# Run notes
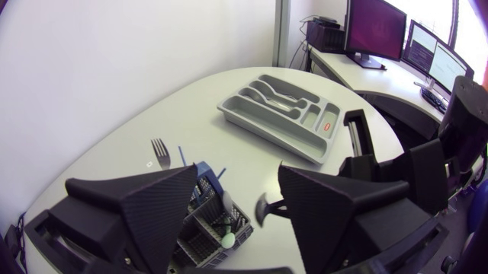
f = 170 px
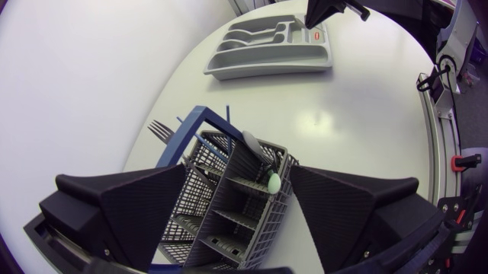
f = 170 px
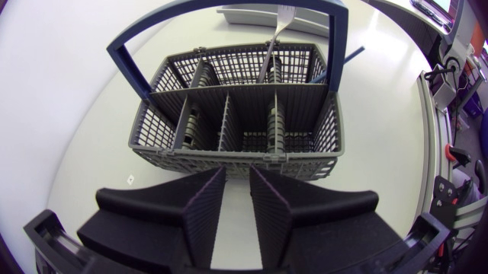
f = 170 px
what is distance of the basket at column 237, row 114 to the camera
roughly 8.3 in

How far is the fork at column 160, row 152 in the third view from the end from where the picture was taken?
roughly 10.9 in

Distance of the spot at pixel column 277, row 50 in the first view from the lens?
roughly 32.6 in

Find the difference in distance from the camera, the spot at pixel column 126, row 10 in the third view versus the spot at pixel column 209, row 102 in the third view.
roughly 8.7 in

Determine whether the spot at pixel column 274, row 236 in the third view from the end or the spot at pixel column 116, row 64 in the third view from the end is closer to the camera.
the spot at pixel column 274, row 236 in the third view from the end

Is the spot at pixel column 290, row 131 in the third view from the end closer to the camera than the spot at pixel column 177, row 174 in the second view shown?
no

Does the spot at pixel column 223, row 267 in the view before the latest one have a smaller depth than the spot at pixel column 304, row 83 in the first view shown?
yes

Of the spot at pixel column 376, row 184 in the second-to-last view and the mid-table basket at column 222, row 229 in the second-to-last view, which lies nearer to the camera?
the spot at pixel column 376, row 184 in the second-to-last view

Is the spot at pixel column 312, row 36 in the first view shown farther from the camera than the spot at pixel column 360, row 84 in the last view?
yes

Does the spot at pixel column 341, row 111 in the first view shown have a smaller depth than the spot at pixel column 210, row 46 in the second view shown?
yes

